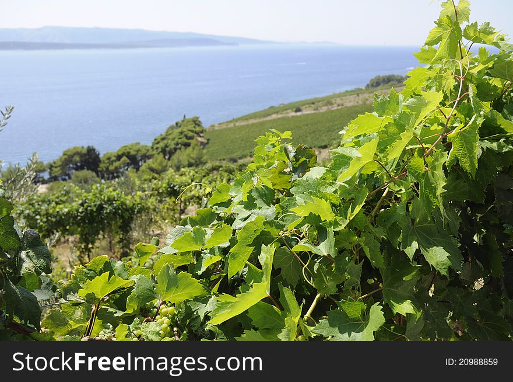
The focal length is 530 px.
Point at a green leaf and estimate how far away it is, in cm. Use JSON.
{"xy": [351, 325], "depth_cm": 104.4}
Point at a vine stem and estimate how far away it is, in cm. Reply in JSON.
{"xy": [452, 111], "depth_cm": 112.2}
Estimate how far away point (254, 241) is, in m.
1.19
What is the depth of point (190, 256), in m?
1.34
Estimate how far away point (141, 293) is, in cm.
123.7
